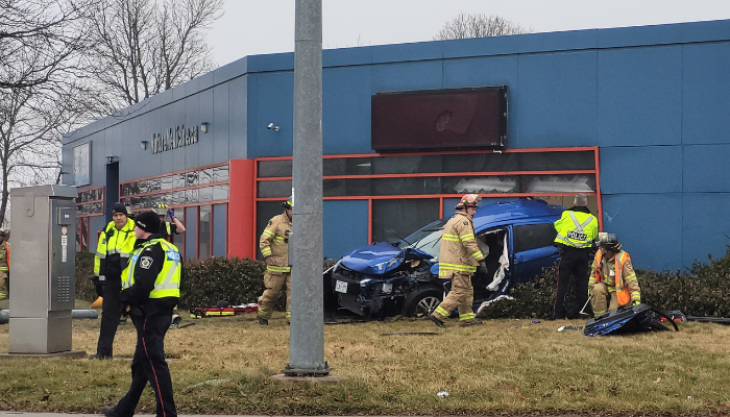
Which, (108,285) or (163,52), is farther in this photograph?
(163,52)

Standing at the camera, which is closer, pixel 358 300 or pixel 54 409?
pixel 54 409

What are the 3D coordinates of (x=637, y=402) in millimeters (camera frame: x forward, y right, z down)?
(7105, 2118, 1511)

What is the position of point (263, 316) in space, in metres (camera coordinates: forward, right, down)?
(13.48, -1.50, 1.59)

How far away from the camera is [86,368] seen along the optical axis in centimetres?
893

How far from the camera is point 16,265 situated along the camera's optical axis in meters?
9.94

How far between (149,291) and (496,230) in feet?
25.1

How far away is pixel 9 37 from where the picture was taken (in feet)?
52.6

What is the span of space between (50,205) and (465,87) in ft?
34.0

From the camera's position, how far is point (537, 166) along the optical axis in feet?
58.3

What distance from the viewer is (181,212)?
24125mm

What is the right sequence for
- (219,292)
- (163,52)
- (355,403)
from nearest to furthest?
(355,403)
(219,292)
(163,52)

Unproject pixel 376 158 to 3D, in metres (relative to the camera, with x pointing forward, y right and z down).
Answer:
(19.02, 0.25, -1.03)

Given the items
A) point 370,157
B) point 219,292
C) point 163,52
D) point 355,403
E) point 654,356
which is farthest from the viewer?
point 163,52

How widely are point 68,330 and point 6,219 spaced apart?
45.2m

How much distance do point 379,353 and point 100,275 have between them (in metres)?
3.41

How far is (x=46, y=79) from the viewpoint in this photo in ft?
55.1

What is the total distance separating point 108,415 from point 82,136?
95.7 feet

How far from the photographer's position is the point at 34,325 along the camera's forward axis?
9836 mm

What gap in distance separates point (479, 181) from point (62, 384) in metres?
11.4

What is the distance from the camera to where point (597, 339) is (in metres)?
10.5

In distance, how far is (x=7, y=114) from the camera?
68.1ft
